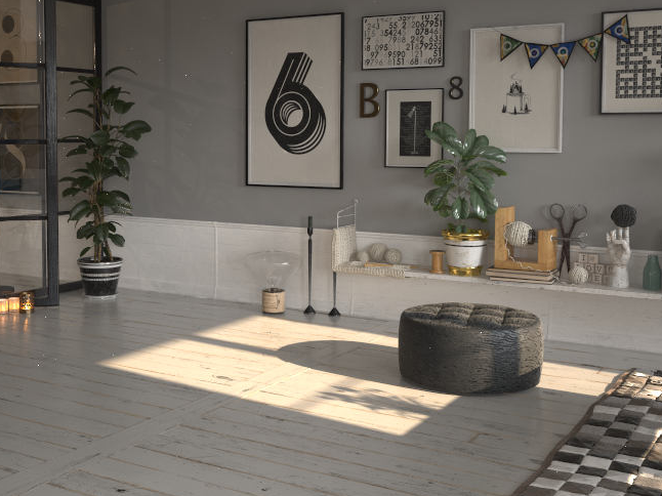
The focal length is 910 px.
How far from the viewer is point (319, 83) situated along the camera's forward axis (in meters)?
6.39

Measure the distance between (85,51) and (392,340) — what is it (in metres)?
3.55

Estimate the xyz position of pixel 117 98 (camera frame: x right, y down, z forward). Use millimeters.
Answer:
(-1763, -1230, 7324)

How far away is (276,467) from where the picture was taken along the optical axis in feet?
11.5

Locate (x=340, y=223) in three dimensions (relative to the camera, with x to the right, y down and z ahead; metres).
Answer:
(0.07, -0.17, 6.46)

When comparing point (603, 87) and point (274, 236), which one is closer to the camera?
point (603, 87)

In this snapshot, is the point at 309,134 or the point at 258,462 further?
the point at 309,134

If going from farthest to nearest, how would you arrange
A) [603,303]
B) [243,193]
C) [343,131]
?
1. [243,193]
2. [343,131]
3. [603,303]

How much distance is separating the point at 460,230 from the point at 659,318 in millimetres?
1247

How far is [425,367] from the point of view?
4584mm

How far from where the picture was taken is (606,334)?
18.6ft

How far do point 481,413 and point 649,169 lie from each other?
81.4 inches

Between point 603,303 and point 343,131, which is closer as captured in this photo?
point 603,303

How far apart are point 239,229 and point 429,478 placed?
146 inches

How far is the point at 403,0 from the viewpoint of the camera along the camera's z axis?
6054mm

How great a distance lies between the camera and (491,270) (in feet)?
18.6

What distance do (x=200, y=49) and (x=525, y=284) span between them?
307 cm

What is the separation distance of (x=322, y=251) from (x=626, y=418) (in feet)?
9.33

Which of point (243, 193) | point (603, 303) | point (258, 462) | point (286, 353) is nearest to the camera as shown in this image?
point (258, 462)

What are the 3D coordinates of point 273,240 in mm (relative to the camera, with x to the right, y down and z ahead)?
(-432, -59, 6744)

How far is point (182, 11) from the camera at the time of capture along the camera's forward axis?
22.7ft

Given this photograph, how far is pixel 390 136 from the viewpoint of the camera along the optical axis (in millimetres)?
6183

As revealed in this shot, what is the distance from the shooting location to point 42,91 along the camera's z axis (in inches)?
250
